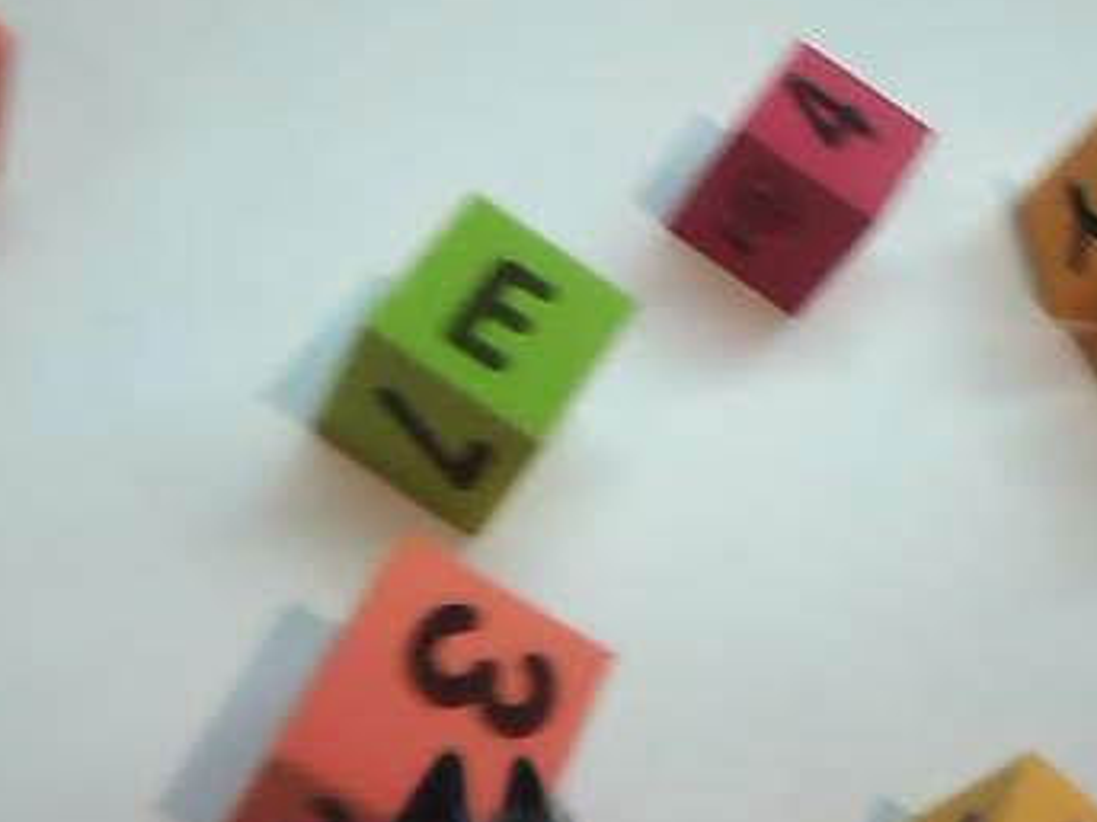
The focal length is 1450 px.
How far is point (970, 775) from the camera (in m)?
0.370
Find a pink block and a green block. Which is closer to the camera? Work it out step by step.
Pink block: pixel (810, 167), depth ≈ 40.8 cm
Green block: pixel (478, 350), depth ≈ 33.0 cm
Compare the depths: 33.0 < 40.8
Answer: green block
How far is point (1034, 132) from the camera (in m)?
0.547
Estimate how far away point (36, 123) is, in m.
0.381
